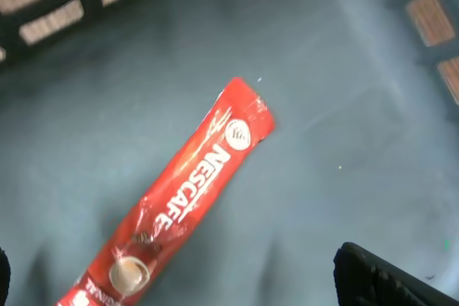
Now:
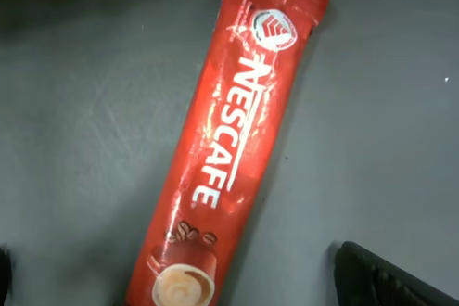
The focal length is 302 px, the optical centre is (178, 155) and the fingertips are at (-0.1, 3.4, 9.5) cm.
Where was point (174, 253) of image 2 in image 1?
[133, 249]
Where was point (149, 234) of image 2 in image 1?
[117, 234]
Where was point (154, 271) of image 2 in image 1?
[116, 256]
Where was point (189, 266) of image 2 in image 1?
[139, 261]
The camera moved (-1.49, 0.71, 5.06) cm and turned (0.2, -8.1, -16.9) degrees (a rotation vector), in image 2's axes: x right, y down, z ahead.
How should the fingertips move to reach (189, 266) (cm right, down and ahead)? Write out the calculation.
Same point in image 1: (139, 261)
Lens distortion: small
Corrected for the turn = (139, 261) rotated by (-0.2, 8.1, 16.9) degrees = (152, 251)
Disparity in x = 152 - 189 = -37 px
Pixels from centre = 152 - 178 = -26 px
Depth = (focal length * move right - pixels from centre * move ahead) / disparity = (302 * (-1.49) - (-26) * 5.06) / (-37) = (-449.98 - (-131.56)) / (-37) = -318.42 / (-37) = 8.6 cm
Right of the camera = (x - centre x) * depth / focal length = (189 - 178) * 8.6 / 302 = 0.3 cm
Down from the camera = (y - centre y) * depth / focal length = (266 - 155) * 8.6 / 302 = 3.2 cm
From the fingertips = (right, down, depth) - fingertips = (0.3, 3.2, 8.6) - (-0.1, 3.4, 9.5) = (0.4, -0.2, -0.9) cm
Between the fingers? yes
